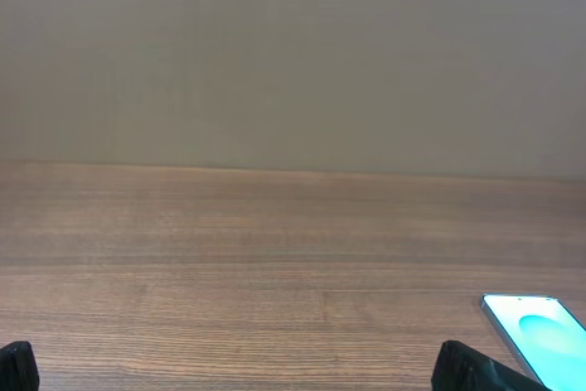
> How much approach distance remains between the fingertips and the phone in metres? Round it. Just the number.
0.17
> Compute the lateral displacement of the phone from the center of the fingertips. Use metres. Round it. Just the number. Positive means right.
0.25
